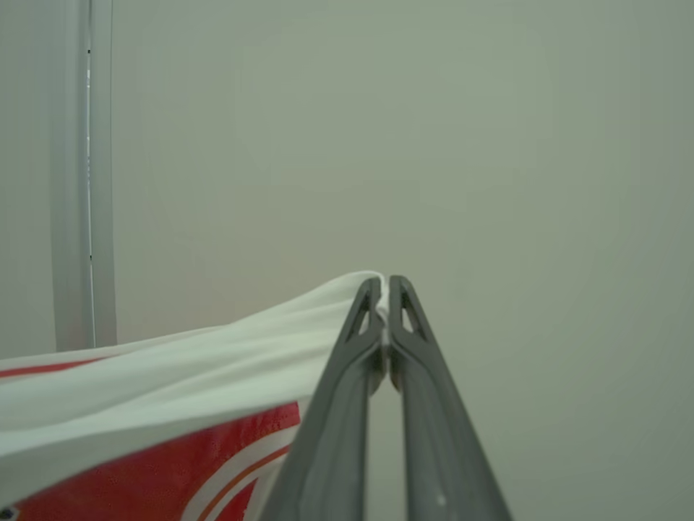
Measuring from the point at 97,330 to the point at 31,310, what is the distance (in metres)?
0.088

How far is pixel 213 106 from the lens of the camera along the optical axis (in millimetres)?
490

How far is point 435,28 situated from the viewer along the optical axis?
43.7cm

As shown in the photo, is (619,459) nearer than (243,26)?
Yes

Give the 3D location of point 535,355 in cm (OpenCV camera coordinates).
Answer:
(23.9, 12.1, 43.5)

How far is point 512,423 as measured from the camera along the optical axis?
431 mm

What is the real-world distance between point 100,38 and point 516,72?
0.559 metres

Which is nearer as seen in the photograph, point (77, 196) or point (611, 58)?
point (611, 58)

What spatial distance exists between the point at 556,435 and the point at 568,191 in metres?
0.304

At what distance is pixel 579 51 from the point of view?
15.47 inches

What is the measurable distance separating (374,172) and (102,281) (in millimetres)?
399

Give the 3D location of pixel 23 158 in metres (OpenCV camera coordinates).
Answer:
(-0.436, -0.137, 0.494)

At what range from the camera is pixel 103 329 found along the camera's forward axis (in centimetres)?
50.5

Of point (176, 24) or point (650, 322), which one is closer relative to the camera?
point (650, 322)

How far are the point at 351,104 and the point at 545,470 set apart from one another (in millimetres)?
524

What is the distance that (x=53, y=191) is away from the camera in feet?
1.614

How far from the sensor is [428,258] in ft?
1.487

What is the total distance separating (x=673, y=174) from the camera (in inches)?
15.78

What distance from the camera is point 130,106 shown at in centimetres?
50.1

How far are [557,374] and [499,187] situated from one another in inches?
9.76

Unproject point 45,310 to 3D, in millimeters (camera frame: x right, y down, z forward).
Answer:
(-402, 67, 494)
